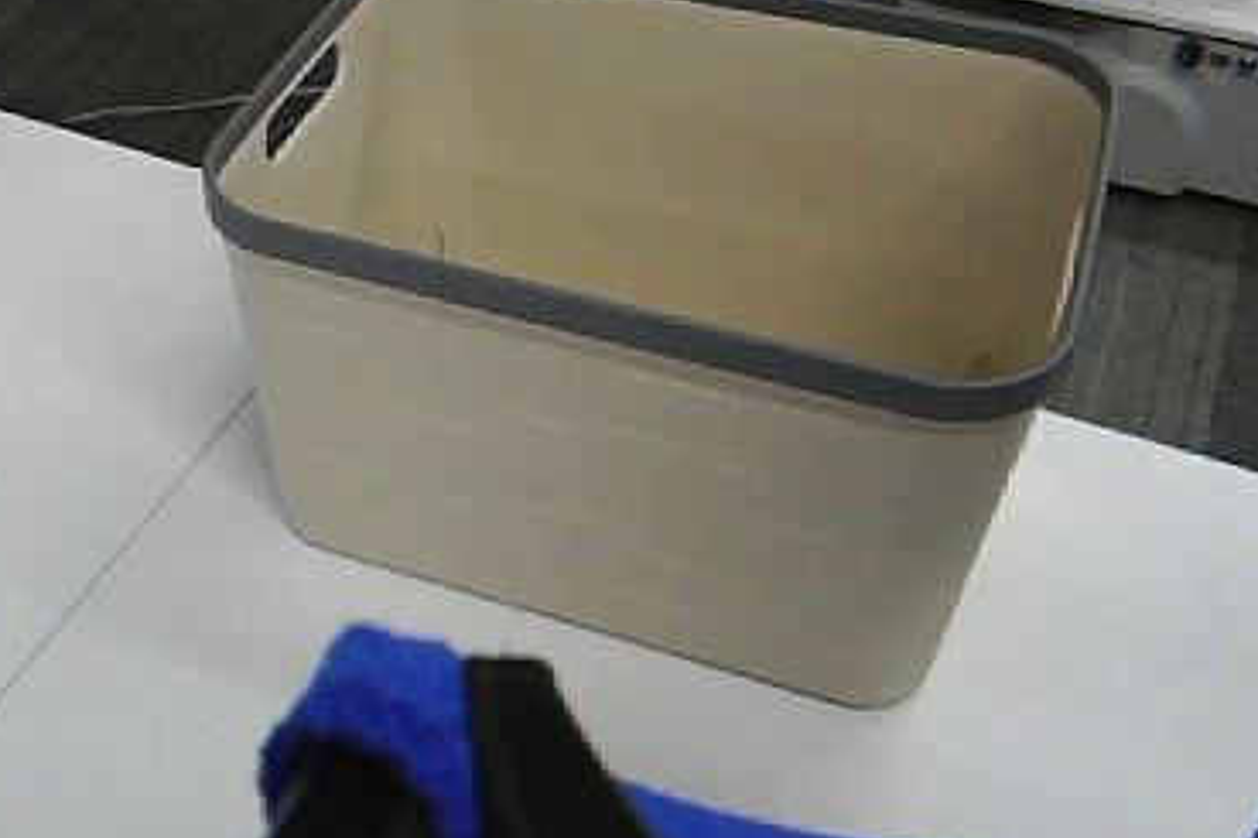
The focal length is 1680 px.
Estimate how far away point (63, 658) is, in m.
0.775
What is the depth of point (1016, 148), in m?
0.780
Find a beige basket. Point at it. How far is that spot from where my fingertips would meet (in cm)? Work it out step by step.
Where the fingertips would meet: at (437, 783), depth ≈ 12.1 cm
Beige basket: at (781, 388), depth ≈ 62.4 cm
Ahead = object depth − fingertip depth = 62.4 − 12.1 = 50.3 cm
Right of the fingertips ≈ 12.7 cm
Down from the fingertips ≈ -1.4 cm
Distance = √(ahead² + right² + down²) = √(50.3² + 12.7² + (-1.4)²) = 51.9 cm
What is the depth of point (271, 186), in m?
0.760
